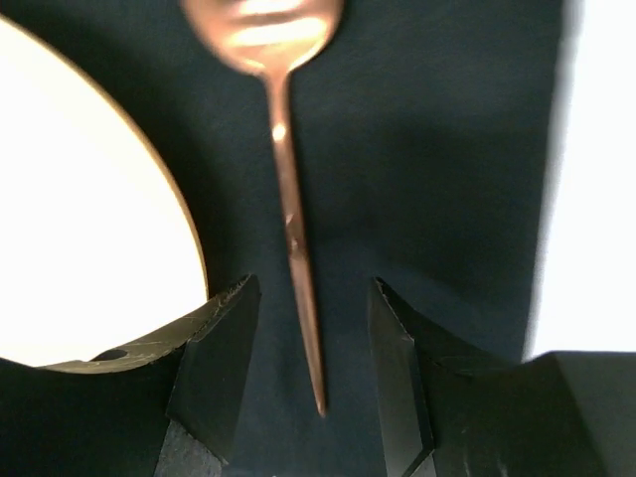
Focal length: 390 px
would 2.1 centimeters of forward travel leave the gripper short of the spoon at (265, 39)
Options: No | Yes

Yes

Left or right of the claw is the spoon at (265, 39)?
Options: left | right

left

